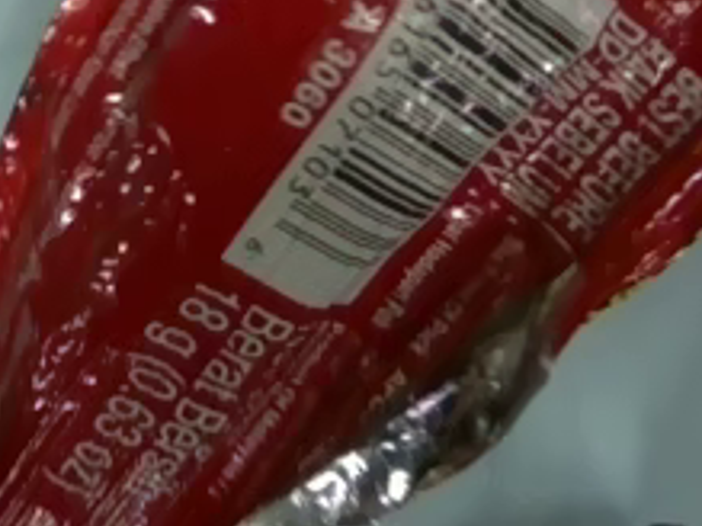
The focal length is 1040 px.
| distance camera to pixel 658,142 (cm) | 8.9 |
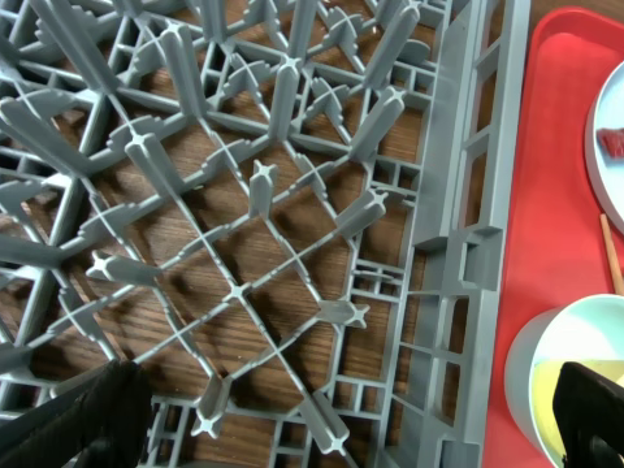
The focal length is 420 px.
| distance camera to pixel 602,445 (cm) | 7.4 |
